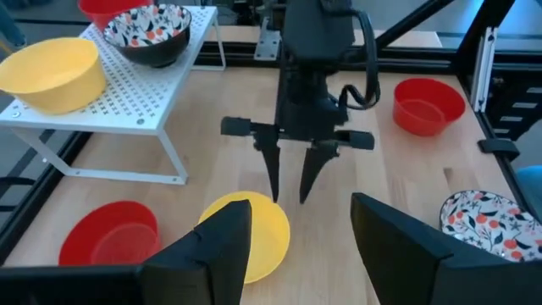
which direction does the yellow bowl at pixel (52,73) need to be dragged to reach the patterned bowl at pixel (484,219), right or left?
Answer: Right
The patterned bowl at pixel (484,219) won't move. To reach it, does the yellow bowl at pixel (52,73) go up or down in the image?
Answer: Down
